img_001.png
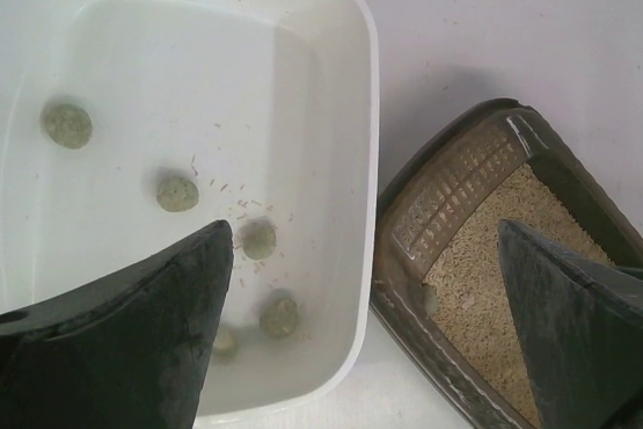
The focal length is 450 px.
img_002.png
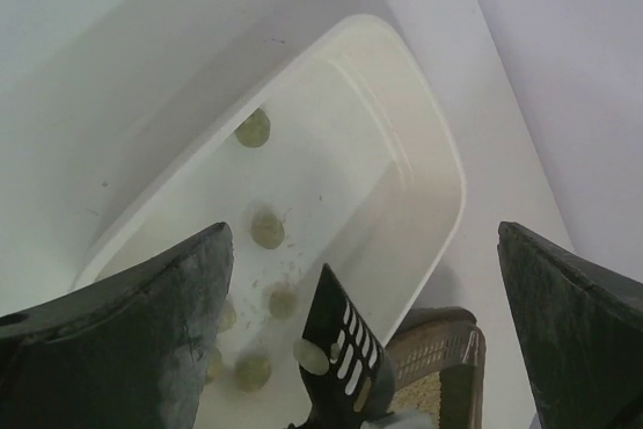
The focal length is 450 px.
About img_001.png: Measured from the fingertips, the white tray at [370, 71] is 25.3cm away.
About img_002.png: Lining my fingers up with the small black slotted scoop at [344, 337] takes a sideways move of 1.6cm left.
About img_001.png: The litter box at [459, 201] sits 41.0cm from the camera.
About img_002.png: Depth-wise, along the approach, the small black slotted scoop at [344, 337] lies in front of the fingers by 3.2cm.
